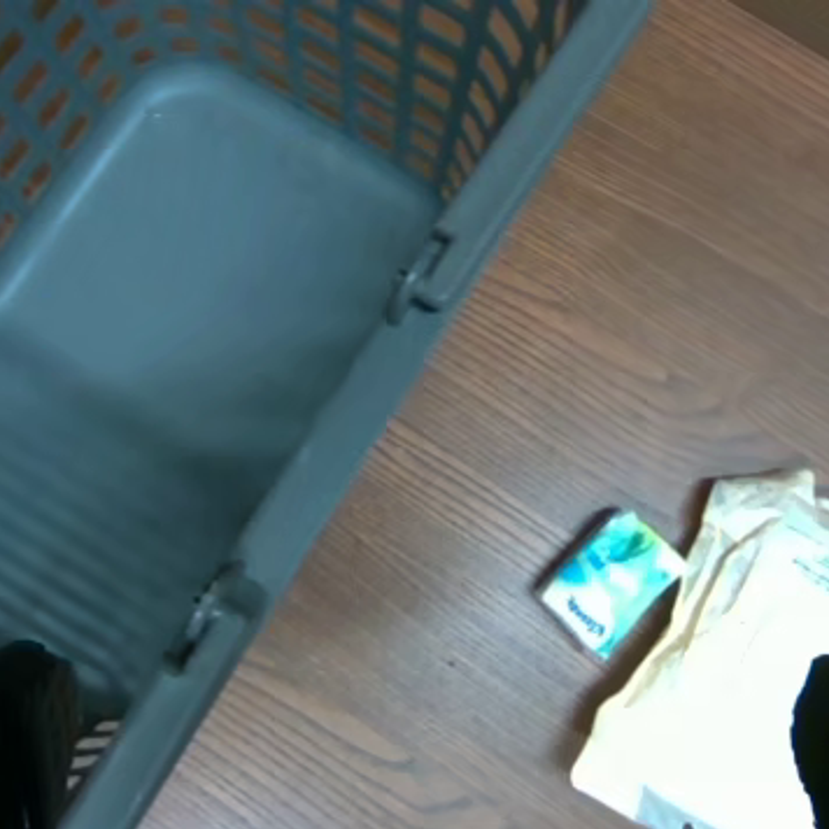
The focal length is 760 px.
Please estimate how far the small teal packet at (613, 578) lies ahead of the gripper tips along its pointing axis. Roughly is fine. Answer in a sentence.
The fingertips would come level with the small teal packet at (613, 578) after a forward move of 28cm.
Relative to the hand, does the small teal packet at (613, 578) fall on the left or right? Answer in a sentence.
In this image, the small teal packet at (613, 578) sits on the gripper's right.
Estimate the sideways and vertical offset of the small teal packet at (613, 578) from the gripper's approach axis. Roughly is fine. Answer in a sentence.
Aligning the claw with the small teal packet at (613, 578) in the gripper frame takes 11cm to the right and 20cm down.
